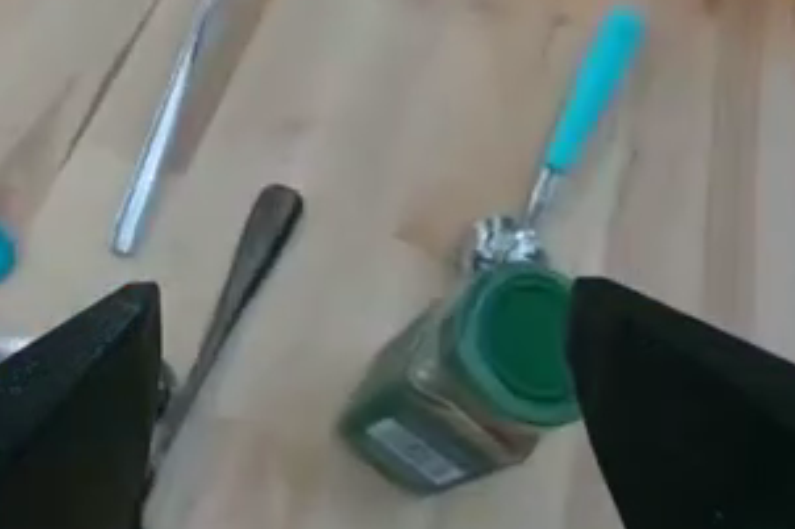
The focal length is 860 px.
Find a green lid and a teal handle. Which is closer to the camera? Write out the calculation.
Green lid: pixel (512, 303), depth ≈ 22.3 cm
Teal handle: pixel (606, 67), depth ≈ 40.4 cm
Compare the depths: 22.3 < 40.4
Closer to the camera: green lid
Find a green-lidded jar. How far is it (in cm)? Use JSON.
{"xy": [467, 390], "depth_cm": 22.1}
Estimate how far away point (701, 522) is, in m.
0.08
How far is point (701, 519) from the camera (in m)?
0.08
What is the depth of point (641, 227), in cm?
37.6
